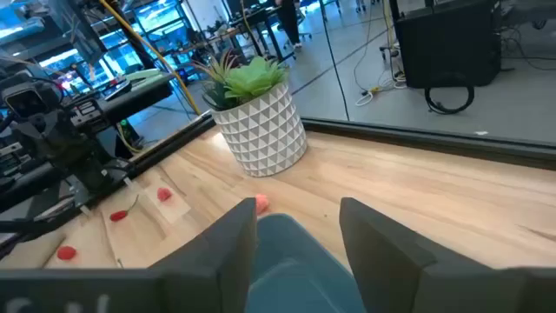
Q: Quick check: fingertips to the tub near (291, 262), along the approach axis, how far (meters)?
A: 0.139
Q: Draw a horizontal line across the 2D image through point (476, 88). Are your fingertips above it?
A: no
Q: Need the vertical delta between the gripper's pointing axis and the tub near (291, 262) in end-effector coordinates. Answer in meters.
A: down: 0.146
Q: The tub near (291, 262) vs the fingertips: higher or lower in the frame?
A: lower
